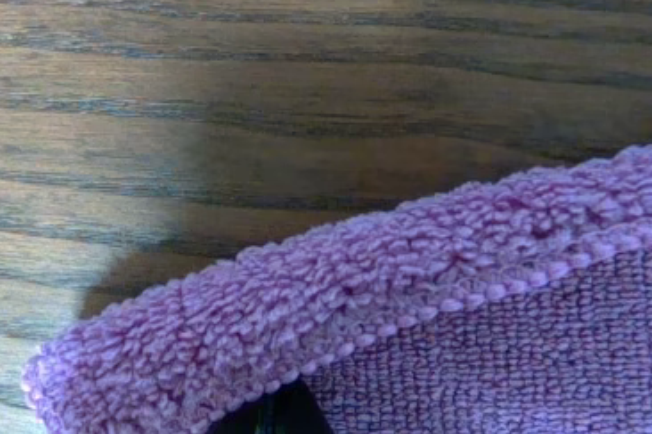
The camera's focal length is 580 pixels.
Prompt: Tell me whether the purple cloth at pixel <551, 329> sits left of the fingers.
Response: No.

